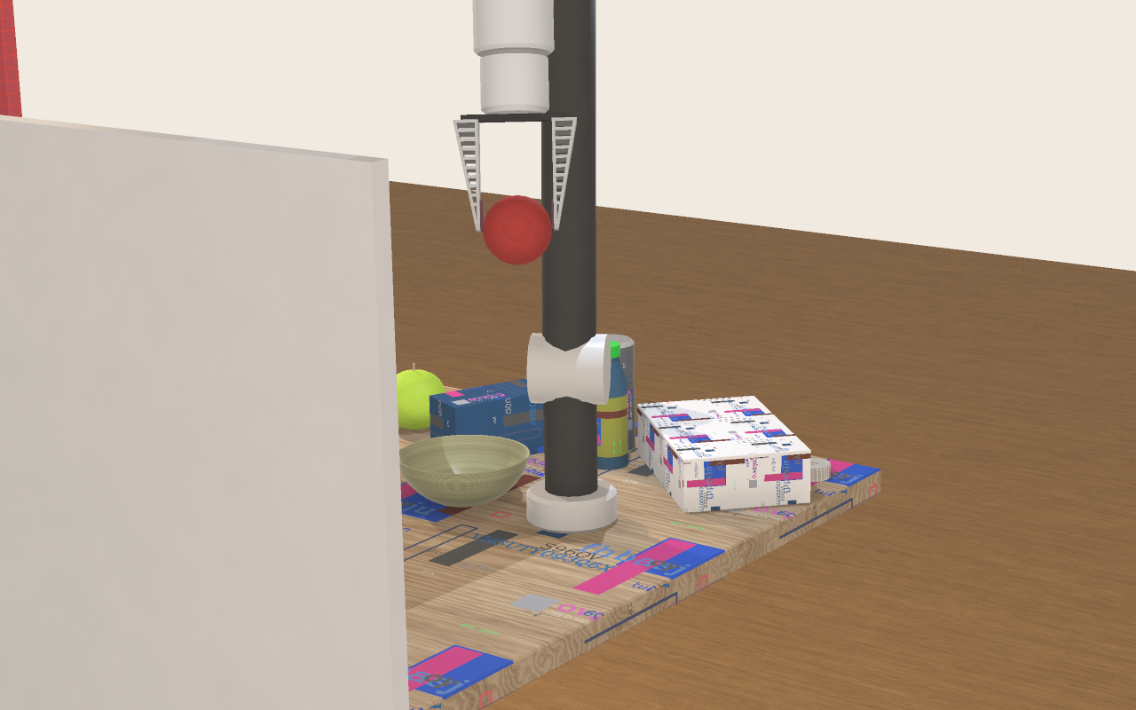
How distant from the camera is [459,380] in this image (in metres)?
5.72

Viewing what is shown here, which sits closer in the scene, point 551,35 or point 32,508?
point 551,35

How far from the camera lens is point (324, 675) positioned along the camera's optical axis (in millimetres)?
1829

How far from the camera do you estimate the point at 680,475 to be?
2.32 m

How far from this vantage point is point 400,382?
2.60 meters

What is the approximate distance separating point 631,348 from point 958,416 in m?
2.96

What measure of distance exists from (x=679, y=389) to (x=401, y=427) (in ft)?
9.91

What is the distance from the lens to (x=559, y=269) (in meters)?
2.22

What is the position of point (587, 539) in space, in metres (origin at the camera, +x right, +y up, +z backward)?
(0.020, -0.190, -2.242)

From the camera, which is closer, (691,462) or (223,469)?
(223,469)

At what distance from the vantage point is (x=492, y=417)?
8.163 feet

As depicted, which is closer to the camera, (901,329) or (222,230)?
(222,230)

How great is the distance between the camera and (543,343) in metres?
2.24

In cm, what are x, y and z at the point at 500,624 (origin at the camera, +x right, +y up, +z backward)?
(-6.2, -25.0, -201.8)

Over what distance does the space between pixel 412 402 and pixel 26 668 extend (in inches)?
26.01

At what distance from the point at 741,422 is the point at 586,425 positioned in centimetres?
24.8

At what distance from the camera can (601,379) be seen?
222.0cm

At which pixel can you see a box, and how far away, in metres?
(723, 453), 2.316 metres
